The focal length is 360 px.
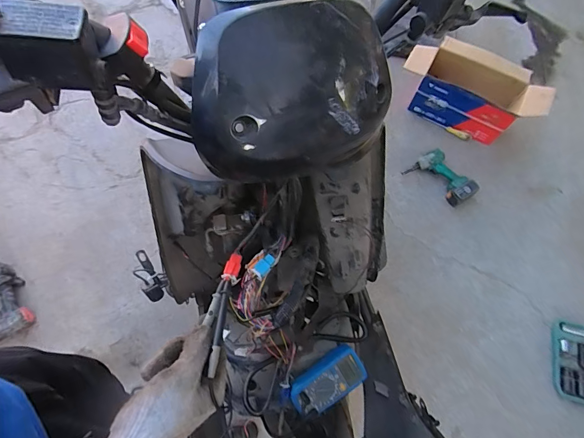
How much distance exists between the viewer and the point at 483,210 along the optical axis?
4.623 feet

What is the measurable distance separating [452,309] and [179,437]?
1123 mm

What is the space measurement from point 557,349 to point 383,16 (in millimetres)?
1282

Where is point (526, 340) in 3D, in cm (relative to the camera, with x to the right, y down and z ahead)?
(78.4, 40.8, 121.3)

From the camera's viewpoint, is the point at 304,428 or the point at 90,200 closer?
the point at 304,428

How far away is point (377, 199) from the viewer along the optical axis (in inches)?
23.49

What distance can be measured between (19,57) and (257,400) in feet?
2.015

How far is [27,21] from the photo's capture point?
233 millimetres

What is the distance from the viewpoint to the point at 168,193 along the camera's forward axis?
50.9cm

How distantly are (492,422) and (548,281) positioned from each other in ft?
1.696

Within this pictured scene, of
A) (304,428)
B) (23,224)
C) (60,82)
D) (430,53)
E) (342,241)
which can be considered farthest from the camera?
(430,53)

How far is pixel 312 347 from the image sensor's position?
2.127ft

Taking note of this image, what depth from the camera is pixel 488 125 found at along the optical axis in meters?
1.473

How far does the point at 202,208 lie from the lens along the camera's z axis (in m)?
0.532

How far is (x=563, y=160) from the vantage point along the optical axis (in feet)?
4.940

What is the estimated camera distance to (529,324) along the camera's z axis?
48.46 inches

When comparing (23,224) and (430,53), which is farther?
(430,53)

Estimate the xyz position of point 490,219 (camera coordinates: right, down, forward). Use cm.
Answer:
(76.0, 0.1, 138.8)

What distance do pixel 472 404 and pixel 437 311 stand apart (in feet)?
0.979

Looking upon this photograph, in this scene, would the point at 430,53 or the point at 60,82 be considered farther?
the point at 430,53

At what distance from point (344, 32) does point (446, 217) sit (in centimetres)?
121.8

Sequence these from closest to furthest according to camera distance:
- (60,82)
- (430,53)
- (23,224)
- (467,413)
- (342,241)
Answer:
(60,82), (342,241), (467,413), (23,224), (430,53)

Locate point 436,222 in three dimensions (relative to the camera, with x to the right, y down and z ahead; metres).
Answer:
(0.555, 0.014, 1.392)
